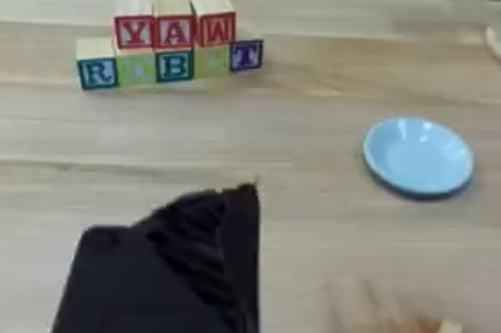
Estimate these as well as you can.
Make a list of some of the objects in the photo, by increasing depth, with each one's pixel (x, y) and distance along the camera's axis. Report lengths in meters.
1. light blue saucer: [420, 157]; 0.475 m
2. wooden letter block: [96, 67]; 0.505 m
3. wooden letter block: [136, 67]; 0.514 m
4. wooden letter block: [171, 66]; 0.522 m
5. wooden letter block: [209, 62]; 0.530 m
6. wooden letter block: [244, 55]; 0.539 m

